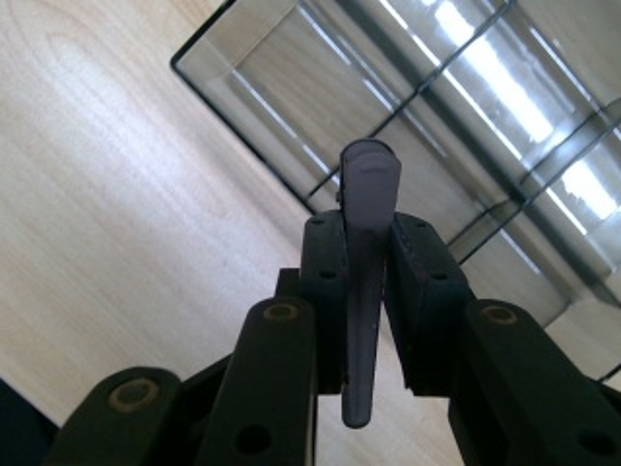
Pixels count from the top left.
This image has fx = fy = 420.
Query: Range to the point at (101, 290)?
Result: Approx. 8 inches.
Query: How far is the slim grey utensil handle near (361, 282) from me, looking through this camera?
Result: Approx. 4 inches.
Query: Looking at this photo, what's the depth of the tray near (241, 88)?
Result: Approx. 7 inches.
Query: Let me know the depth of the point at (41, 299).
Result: Approx. 8 inches.
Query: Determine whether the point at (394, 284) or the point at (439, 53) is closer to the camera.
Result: The point at (394, 284).
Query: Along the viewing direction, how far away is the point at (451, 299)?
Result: Approx. 3 inches.
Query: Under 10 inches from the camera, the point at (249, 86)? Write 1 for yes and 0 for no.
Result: 1
